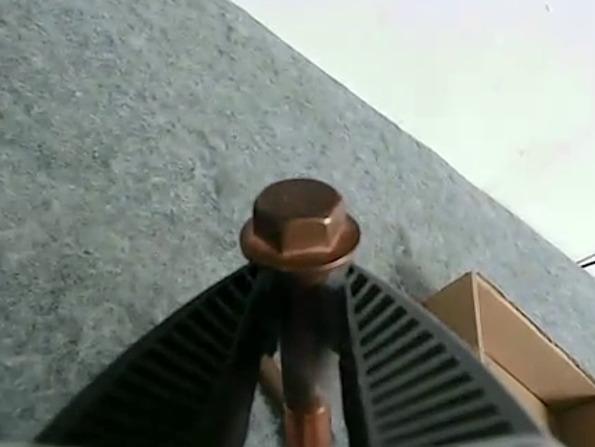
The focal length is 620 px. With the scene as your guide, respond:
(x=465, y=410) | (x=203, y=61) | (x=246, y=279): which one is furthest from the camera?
(x=203, y=61)

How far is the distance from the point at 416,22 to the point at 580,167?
9.78 inches

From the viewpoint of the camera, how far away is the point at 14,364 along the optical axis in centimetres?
20.7

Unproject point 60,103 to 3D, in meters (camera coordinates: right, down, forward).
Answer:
(-0.112, -0.056, 0.293)

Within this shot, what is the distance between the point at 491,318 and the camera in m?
0.404

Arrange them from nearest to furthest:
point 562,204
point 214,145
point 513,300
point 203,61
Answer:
1. point 214,145
2. point 203,61
3. point 513,300
4. point 562,204

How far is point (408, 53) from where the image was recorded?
49.4 centimetres

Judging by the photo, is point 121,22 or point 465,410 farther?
point 121,22

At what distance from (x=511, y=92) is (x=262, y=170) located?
0.263 metres

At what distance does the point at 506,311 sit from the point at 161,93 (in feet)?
0.825

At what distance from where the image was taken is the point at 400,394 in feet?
0.297

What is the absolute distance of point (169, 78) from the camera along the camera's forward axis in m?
0.374

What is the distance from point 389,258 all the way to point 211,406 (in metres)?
0.361

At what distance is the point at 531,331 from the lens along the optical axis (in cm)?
40.9

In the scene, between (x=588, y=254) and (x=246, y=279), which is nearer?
(x=246, y=279)

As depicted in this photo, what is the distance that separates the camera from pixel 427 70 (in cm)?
50.8

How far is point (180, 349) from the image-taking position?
0.104m

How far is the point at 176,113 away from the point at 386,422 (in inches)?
11.73

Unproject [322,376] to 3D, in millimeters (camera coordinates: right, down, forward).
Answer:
(5, 30, 123)

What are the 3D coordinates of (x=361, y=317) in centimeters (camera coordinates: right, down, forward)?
(1.1, 1.6, 10.6)

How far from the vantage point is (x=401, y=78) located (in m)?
0.511

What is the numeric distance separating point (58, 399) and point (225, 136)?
206mm

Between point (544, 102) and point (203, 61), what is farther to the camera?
point (544, 102)
